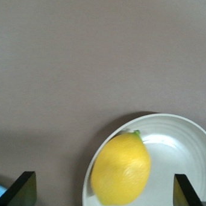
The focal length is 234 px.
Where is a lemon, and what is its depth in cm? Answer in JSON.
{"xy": [121, 169], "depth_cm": 24.6}
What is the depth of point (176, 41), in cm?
32.6
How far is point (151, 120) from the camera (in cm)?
29.5
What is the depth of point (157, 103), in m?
0.321
